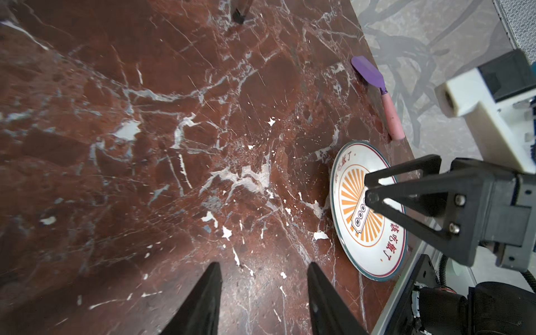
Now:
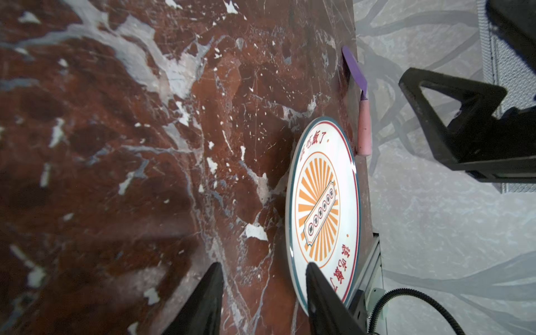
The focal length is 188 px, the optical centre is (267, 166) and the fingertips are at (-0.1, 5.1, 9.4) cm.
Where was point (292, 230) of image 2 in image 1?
[341, 229]
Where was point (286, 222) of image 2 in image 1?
[335, 226]
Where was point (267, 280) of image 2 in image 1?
[334, 260]
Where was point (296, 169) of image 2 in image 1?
[333, 190]
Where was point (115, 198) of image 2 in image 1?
[261, 241]
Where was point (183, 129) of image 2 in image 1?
[272, 200]
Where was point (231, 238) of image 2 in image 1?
[307, 243]
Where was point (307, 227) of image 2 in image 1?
[354, 221]
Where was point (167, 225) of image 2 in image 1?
[279, 245]
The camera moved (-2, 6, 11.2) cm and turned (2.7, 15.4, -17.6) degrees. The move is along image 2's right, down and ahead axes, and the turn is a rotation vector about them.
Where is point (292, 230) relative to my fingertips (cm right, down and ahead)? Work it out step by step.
Same point in image 1: (341, 229)
Lens distortion: small
Corrected for the turn = (341, 229) rotated by (-2.7, -15.4, 17.6) degrees = (266, 247)
Parallax in x = 266 - 292 = -26 px
Pixels from centre = 266 - 267 = -1 px
Depth = (focal length · move right - pixels from centre · move ahead) / parallax = (188 · (-2) - (-1) · 11.2) / (-26) = (-376 - (-11.2)) / (-26) = -364.8 / (-26) = 14.0 cm
Right of the camera ≈ 1.9 cm
Down from the camera ≈ 4.5 cm
Offset = (right, down, depth) - fingertips = (1.9, 4.5, 14.0) - (-0.1, 5.1, 9.4) = (2.0, -0.6, 4.6) cm
Between the fingers? no
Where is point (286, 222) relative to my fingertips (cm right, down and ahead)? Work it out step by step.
Same point in image 1: (335, 226)
Lens distortion: small, but non-square pixels can throw off triangulation
Estimated depth ≈ 13.8 cm
Right of the camera ≈ 1.4 cm
Down from the camera ≈ 3.8 cm
Offset = (right, down, depth) - fingertips = (1.4, 3.8, 13.8) - (-0.1, 5.1, 9.4) = (1.5, -1.3, 4.4) cm
Between the fingers? no
